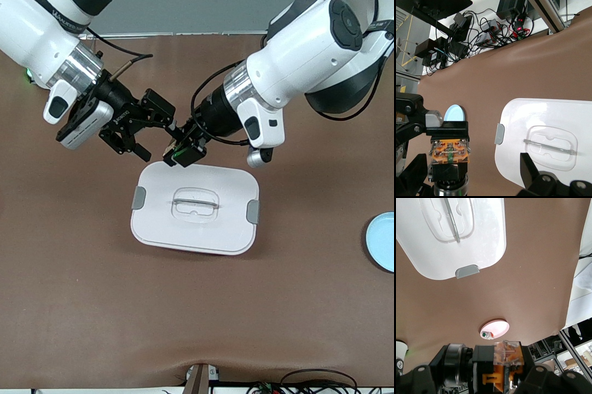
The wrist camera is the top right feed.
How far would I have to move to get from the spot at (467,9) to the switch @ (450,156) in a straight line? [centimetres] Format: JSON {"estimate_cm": 117.2}
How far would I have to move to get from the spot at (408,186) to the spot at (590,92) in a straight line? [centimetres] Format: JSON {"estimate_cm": 54.0}
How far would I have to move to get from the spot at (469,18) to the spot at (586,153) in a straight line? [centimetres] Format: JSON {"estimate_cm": 100.3}
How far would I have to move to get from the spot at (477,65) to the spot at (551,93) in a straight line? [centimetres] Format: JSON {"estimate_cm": 44.7}
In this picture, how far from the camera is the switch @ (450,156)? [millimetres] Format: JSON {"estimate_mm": 139}
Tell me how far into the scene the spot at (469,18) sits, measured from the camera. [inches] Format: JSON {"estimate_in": 40.6}
